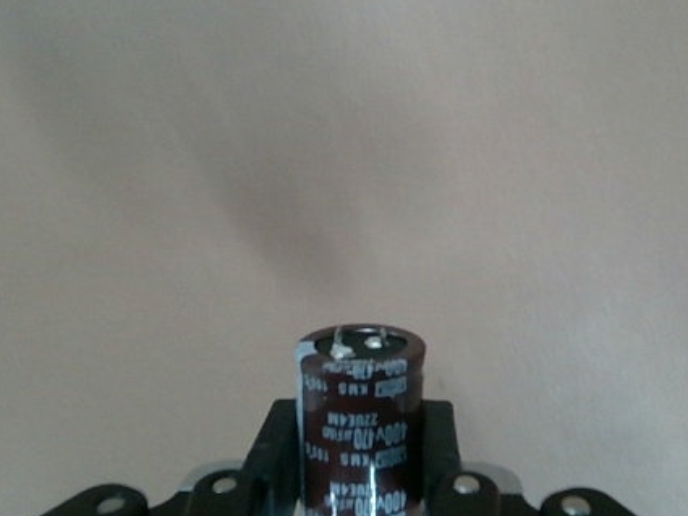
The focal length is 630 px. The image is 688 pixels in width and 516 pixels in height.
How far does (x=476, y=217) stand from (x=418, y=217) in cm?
2.2

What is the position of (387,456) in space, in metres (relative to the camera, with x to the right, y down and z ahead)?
(0.010, 0.043, 0.140)

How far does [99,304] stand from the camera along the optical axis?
0.26 metres

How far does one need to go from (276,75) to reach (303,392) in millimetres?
135

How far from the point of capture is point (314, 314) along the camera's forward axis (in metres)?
0.25

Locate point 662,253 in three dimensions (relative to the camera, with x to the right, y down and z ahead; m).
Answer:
(0.121, -0.002, 0.229)

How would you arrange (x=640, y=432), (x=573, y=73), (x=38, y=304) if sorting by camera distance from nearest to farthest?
1. (x=573, y=73)
2. (x=640, y=432)
3. (x=38, y=304)

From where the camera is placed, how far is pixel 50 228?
26.0 centimetres

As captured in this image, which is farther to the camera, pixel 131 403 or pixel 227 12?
pixel 131 403

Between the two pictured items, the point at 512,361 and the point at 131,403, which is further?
the point at 131,403

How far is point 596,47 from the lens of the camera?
21.7 cm

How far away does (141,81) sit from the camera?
243 millimetres

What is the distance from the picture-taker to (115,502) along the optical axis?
0.379 feet

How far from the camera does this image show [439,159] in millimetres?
233

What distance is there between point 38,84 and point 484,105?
0.17m

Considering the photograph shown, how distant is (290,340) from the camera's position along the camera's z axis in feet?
0.84

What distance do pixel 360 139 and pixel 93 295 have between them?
0.12m

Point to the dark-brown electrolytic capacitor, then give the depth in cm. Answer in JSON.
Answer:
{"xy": [356, 419], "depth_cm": 13.7}
